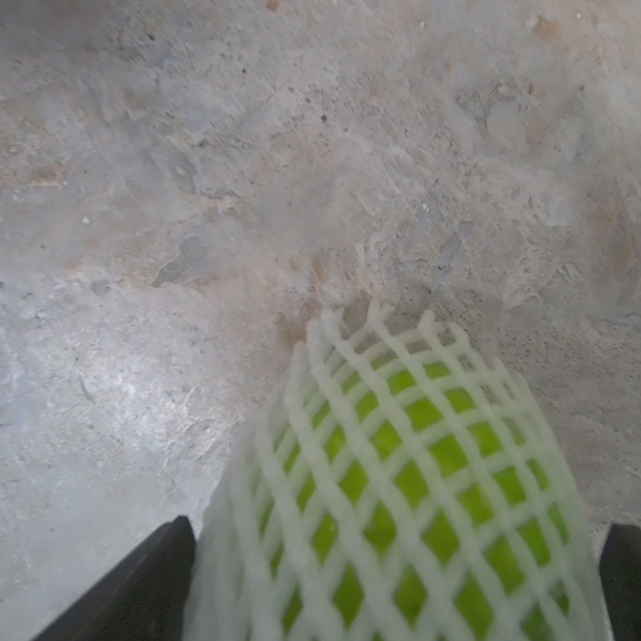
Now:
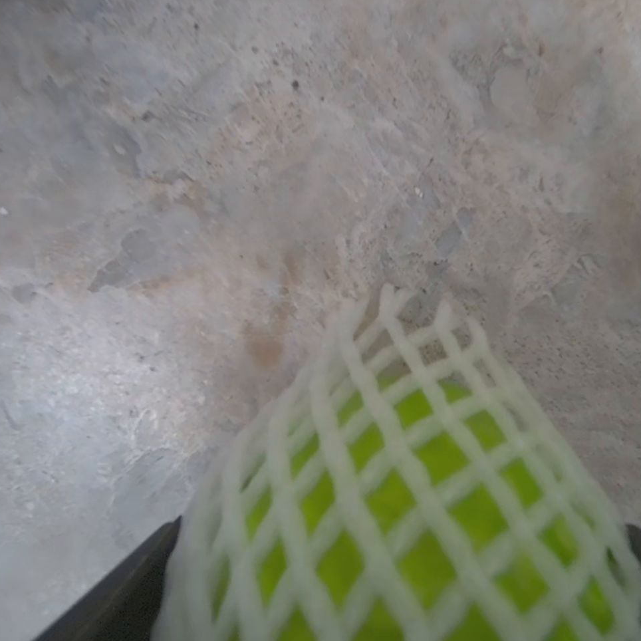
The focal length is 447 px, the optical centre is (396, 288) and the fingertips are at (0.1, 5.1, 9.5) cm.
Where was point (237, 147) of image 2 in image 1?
[275, 170]
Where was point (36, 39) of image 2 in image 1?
[116, 82]
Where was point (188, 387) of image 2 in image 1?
[231, 368]
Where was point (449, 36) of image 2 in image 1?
[453, 77]
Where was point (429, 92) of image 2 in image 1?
[435, 123]
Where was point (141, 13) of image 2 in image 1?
[200, 60]
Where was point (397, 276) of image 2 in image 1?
[406, 278]
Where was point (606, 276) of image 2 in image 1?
[586, 281]
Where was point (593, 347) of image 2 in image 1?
[575, 342]
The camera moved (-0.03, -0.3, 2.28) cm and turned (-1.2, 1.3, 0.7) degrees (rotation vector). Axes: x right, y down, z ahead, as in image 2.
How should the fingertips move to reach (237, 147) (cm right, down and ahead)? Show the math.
In image 1: (275, 170)
Lens distortion: small
Corrected for the turn = (275, 170) rotated by (1.2, -1.3, -0.7) degrees = (262, 161)
Parallax in x = 262 − 237 = 25 px
Pixels from centre = 262 − 396 = -134 px
Depth = (focal length × move right − pixels from centre × move ahead) ÷ parallax = (447 × (-0.03) − (-134) × 2.28) ÷ 25 = (-13.41 − (-305.52)) ÷ 25 = 292.11 ÷ 25 = 11.7 cm
Right of the camera ≈ -4.2 cm
Down from the camera ≈ -3.4 cm
From the fingertips = (right, down, depth) − fingertips = (-4.2, -3.4, 11.7) − (0.1, 5.1, 9.5) = (-4.3, -8.5, 2.2) cm
Between the fingers? no
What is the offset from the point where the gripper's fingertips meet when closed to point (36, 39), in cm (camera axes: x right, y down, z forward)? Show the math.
In image 1: (116, 82)
Lens distortion: small
Corrected for the turn = (116, 82) rotated by (1.2, -1.3, -0.7) degrees = (96, 71)
Parallax in x = 96 − 36 = 60 px
Pixels from centre = 96 − 396 = -300 px
Depth = (focal length × move right − pixels from centre × move ahead) ÷ parallax = (447 × (-0.03) − (-300) × 2.28) ÷ 60 = (-13.41 − (-684)) ÷ 60 = 670.59 ÷ 60 = 11.2 cm
Right of the camera ≈ -9.0 cm
Down from the camera ≈ -5.8 cm
From the fingertips = (right, down, depth) − fingertips = (-9.0, -5.8, 11.2) − (0.1, 5.1, 9.5) = (-9.1, -10.9, 1.7) cm
Between the fingers? no
